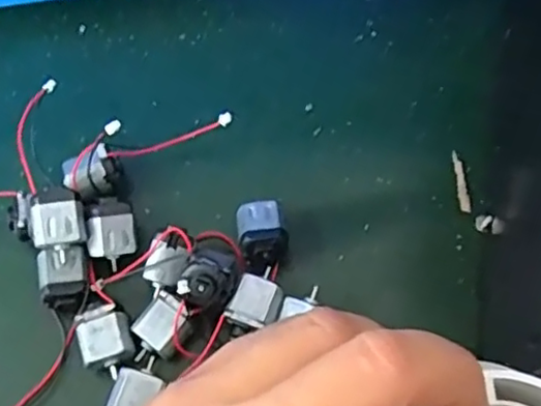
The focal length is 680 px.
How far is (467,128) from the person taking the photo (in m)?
0.301

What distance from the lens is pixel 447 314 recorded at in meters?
0.268

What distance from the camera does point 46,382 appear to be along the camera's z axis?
260 millimetres

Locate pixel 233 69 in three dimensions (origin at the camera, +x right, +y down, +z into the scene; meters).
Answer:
(-0.017, -0.062, 0.317)

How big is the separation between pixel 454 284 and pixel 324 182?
68mm

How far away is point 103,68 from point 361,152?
0.125 meters

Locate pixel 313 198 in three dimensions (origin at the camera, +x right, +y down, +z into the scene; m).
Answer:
(0.018, -0.002, 0.290)

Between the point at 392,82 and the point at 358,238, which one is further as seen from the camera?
the point at 392,82

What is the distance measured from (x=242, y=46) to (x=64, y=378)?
167 millimetres

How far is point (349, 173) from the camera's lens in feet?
0.969

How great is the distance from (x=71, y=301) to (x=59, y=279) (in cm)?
1.0

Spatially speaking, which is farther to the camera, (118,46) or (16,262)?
(118,46)

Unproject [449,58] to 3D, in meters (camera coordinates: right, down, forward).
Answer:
(0.082, -0.067, 0.317)

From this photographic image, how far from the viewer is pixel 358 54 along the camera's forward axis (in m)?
0.319

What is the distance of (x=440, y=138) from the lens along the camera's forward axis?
0.986ft

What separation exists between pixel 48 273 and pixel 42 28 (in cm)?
13.0

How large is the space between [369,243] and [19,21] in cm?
19.8

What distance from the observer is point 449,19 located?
0.321 metres

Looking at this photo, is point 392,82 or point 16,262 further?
point 392,82

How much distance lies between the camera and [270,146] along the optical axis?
0.988ft

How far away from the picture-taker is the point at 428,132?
30.2 cm
